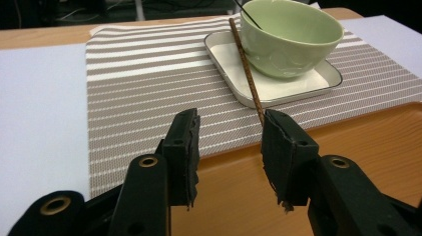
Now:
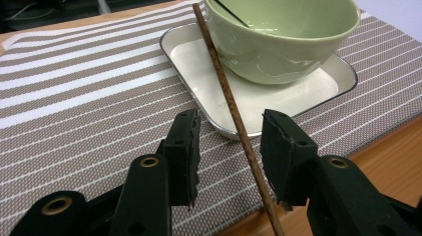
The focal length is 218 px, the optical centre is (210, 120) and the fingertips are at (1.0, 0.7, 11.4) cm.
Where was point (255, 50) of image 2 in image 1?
[270, 49]
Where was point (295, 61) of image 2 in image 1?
[296, 58]
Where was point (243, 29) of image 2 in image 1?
[263, 33]
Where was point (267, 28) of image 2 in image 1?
[279, 34]
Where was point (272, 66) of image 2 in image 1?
[280, 61]
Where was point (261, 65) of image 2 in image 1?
[273, 60]
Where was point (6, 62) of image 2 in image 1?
[95, 42]
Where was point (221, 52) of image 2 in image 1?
[247, 51]
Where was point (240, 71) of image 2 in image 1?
[259, 65]
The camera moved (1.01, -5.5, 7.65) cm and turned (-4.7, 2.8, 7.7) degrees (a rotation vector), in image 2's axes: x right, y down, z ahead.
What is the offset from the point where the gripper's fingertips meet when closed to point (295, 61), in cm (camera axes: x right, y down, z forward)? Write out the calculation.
Same point in image 1: (296, 58)
Lens distortion: small
Corrected for the turn = (296, 58) rotated by (4.7, -2.8, -7.7) degrees = (276, 29)
Disparity in y = 29 - 61 = -32 px
Pixels from centre = 29 - 120 = -91 px
Depth = (focal length × move down - pixels from centre × move ahead) / disparity = (218 × (-5.5) - (-91) × 7.65) / (-32) = (-1199 - (-696.15)) / (-32) = -502.85 / (-32) = 15.7 cm
Right of the camera = (x - centre x) × depth / focal length = (295 - 210) × 15.7 / 218 = 6.1 cm
Down from the camera = (y - centre y) × depth / focal length = (61 - 120) × 15.7 / 218 = -4.2 cm
Offset = (right, down, depth) - fingertips = (6.1, -4.2, 15.7) - (1.0, 0.7, 11.4) = (5.1, -4.9, 4.3) cm
Between the fingers? no
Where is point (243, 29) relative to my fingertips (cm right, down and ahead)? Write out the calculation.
Same point in image 1: (263, 33)
Lens distortion: small
Corrected for the turn = (263, 33) rotated by (4.7, -2.8, -7.7) degrees = (240, 7)
Disparity in y = 7 - 29 = -22 px
Pixels from centre = 7 - 120 = -113 px
Depth = (focal length × move down - pixels from centre × move ahead) / disparity = (218 × (-5.5) - (-113) × 7.65) / (-22) = (-1199 - (-864.45)) / (-22) = -334.55 / (-22) = 15.2 cm
Right of the camera = (x - centre x) × depth / focal length = (243 - 210) × 15.2 / 218 = 2.3 cm
Down from the camera = (y - centre y) × depth / focal length = (29 - 120) × 15.2 / 218 = -6.3 cm
Offset = (right, down, depth) - fingertips = (2.3, -6.3, 15.2) - (1.0, 0.7, 11.4) = (1.3, -7.0, 3.8) cm
Between the fingers? no
